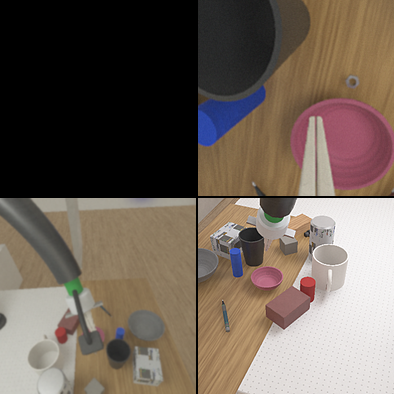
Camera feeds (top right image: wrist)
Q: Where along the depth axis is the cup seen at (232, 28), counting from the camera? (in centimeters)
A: 16.6 centimeters.
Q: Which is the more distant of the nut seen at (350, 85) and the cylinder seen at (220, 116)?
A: The nut.
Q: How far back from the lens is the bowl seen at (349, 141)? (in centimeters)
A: 20.0 centimeters.
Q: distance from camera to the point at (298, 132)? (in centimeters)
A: 19.0 centimeters.
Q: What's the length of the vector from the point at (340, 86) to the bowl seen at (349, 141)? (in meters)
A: 0.049 meters.
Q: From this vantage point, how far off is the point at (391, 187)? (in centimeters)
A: 20.8 centimeters.
